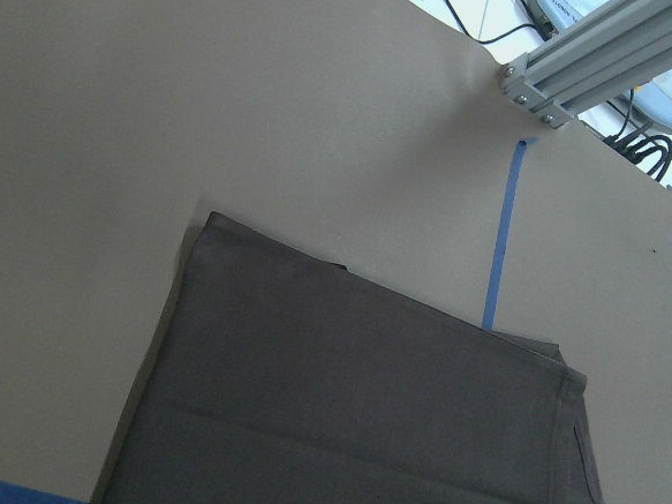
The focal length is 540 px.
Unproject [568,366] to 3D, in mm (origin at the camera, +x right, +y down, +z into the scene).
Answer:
(185, 91, 431)

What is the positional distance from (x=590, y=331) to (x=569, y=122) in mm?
192

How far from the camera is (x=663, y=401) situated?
479mm

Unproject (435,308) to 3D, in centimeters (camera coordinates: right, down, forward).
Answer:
(7.0, 4.0, 37.9)

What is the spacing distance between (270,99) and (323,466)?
9.05 inches

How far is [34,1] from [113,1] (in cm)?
4.3

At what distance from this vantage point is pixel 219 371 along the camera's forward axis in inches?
11.62

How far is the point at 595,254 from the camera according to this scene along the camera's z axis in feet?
1.566

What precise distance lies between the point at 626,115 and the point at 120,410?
2.306ft

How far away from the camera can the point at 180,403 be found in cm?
28.1

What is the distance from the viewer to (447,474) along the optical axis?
1.165 ft

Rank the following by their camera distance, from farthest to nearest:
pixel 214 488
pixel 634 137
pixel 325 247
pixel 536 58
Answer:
pixel 634 137, pixel 536 58, pixel 325 247, pixel 214 488

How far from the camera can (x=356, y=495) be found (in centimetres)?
32.0

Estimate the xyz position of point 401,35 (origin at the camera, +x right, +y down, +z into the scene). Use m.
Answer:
(0.051, -0.169, 0.418)

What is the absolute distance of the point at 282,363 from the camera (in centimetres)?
31.5

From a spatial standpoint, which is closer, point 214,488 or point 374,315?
point 214,488

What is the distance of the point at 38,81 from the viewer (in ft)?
0.921

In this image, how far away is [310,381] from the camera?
321 millimetres

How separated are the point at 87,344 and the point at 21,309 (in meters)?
0.035

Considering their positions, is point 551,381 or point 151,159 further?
point 551,381

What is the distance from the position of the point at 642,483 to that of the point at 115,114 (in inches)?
18.95

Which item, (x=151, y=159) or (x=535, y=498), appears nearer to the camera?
(x=151, y=159)

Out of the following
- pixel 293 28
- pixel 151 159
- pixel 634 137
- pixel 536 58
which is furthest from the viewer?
pixel 634 137
